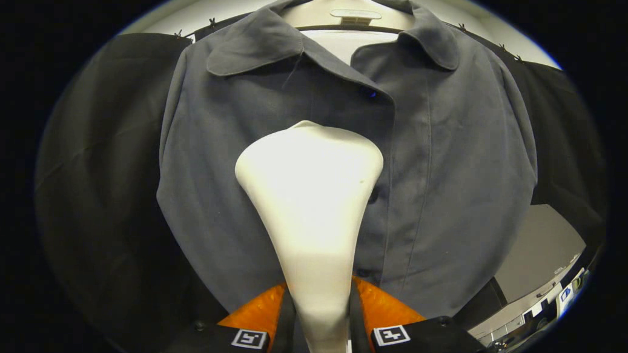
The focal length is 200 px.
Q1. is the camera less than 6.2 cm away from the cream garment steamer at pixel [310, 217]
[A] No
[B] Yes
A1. [A]

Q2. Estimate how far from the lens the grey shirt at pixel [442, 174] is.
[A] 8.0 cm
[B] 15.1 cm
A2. [B]

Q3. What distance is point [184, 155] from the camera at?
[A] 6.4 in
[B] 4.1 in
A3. [A]

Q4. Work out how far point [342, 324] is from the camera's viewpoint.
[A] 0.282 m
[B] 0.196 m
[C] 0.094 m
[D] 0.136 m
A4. [C]

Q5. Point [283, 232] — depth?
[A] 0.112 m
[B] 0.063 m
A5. [A]

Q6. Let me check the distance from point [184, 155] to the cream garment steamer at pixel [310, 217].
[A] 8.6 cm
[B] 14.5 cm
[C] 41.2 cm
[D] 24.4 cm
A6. [B]

